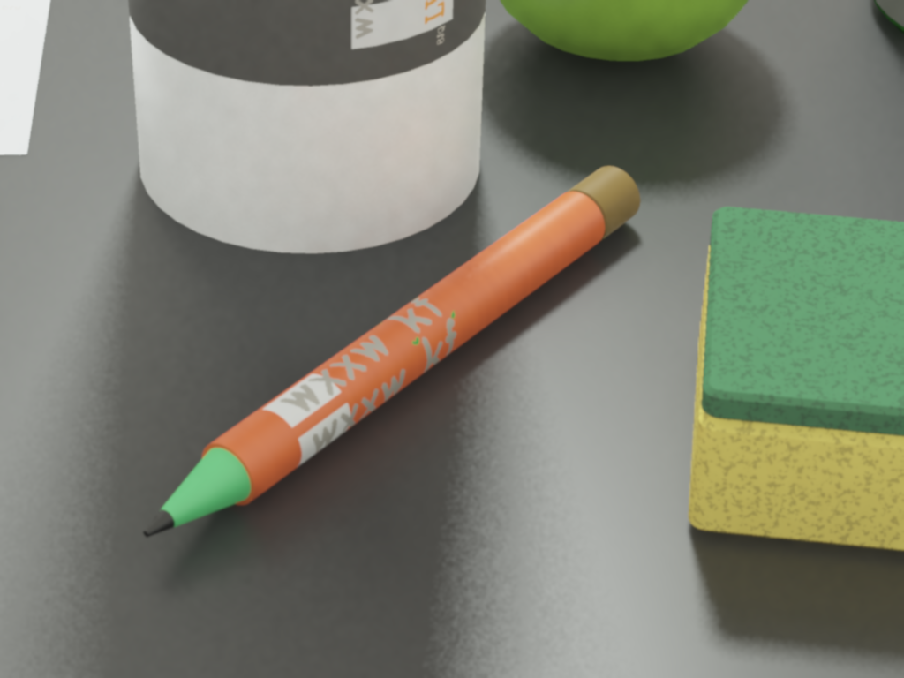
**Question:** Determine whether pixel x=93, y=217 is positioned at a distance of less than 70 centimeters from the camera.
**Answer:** Yes

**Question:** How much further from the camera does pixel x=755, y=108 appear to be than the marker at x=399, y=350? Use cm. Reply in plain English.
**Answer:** Around 10.1 centimeters, I think.

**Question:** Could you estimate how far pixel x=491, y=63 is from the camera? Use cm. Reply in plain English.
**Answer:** About 52.8 centimeters.

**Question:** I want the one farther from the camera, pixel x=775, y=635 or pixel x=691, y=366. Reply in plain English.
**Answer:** pixel x=691, y=366

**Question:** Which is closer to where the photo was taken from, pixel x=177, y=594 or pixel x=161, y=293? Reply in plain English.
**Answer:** Pixel x=177, y=594 is closest.

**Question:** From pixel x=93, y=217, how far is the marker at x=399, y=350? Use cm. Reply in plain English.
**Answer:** About 9.1 centimeters, straight-line.

